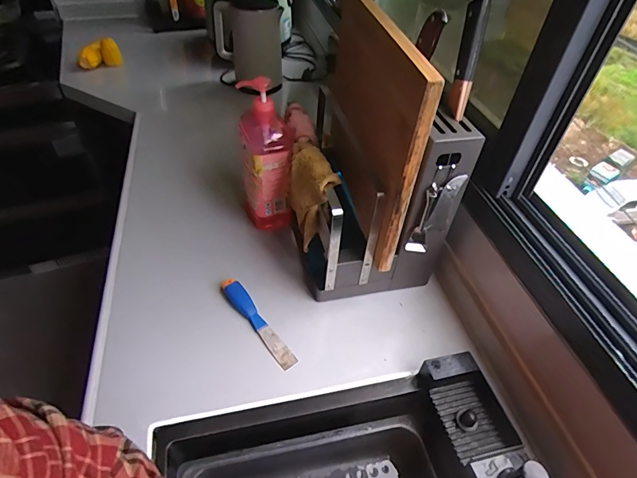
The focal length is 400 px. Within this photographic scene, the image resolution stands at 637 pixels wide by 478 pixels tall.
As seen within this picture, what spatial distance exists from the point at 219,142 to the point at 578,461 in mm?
1364

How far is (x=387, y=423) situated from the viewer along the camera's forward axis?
23.84 inches

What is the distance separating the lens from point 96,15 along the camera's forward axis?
5.829 ft

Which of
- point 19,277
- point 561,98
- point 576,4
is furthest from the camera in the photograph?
point 19,277

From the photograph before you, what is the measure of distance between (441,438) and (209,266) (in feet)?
3.080

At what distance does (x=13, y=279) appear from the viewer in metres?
1.763

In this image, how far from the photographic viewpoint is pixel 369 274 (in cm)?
66.3

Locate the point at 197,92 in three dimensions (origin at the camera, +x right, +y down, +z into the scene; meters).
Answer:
(-0.407, -0.493, 1.353)

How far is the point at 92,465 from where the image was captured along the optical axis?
293mm

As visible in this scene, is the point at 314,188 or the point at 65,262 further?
the point at 65,262

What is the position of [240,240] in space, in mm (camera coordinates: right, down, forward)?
(-253, 5, 1306)

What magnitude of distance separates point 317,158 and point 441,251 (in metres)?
0.248

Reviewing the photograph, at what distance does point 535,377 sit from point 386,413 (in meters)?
0.229

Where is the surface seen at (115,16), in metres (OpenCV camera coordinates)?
(-0.888, -0.973, 1.756)

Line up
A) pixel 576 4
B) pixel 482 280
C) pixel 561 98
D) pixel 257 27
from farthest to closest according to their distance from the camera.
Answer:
1. pixel 257 27
2. pixel 482 280
3. pixel 561 98
4. pixel 576 4

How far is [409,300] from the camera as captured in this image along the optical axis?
710mm

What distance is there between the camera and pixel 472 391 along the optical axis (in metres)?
0.576

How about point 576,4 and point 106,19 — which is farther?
point 106,19

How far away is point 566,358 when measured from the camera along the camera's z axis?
587mm

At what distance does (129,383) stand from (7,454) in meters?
1.172

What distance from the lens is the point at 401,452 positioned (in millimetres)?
599

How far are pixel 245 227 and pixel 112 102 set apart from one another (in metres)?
0.633

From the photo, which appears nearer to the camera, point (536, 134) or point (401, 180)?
point (401, 180)
